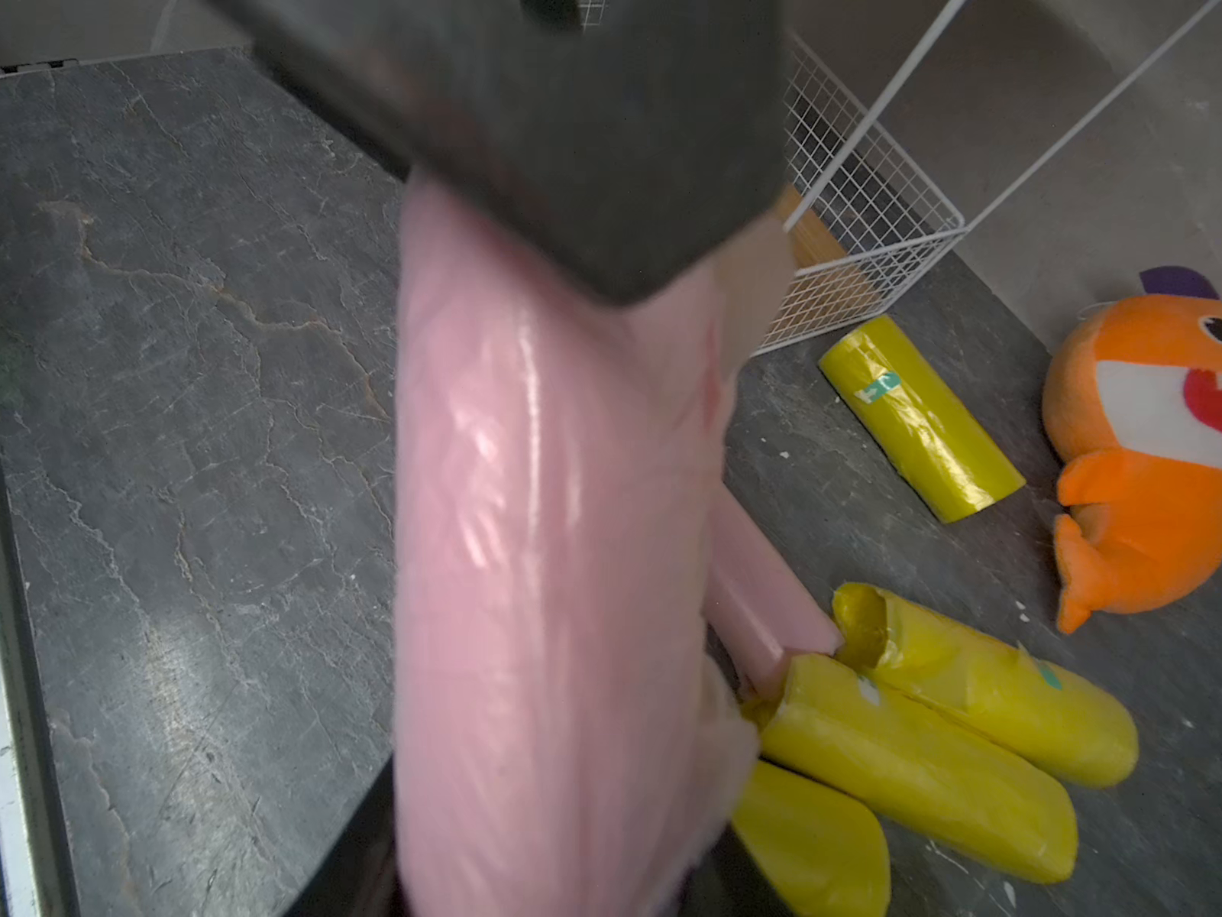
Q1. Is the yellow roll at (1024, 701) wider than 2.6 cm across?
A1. Yes

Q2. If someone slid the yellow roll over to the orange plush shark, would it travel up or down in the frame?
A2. Up

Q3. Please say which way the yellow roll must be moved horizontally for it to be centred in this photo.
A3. Left

